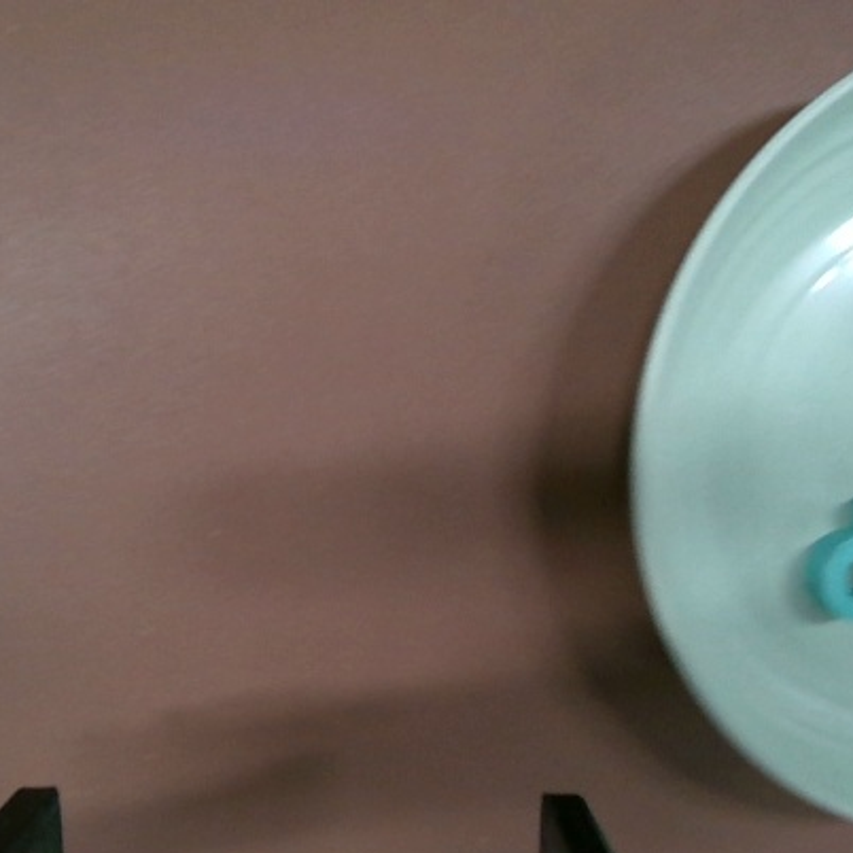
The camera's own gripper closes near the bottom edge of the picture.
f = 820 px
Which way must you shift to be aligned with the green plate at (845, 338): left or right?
Right

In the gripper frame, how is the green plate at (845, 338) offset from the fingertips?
Right by 136 millimeters; up by 99 millimeters; forward by 56 millimeters

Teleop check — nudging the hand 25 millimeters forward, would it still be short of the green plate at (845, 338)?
Yes

